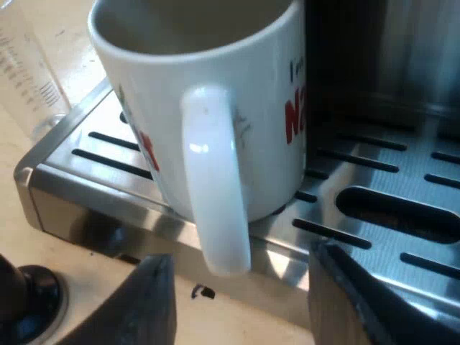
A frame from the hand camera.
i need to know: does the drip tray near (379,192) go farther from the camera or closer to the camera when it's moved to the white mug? closer
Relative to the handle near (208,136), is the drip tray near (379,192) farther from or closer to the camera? farther
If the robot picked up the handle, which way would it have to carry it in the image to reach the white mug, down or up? up
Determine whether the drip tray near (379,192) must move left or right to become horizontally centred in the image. left
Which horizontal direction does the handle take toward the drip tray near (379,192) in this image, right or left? right
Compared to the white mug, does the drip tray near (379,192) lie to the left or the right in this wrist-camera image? right
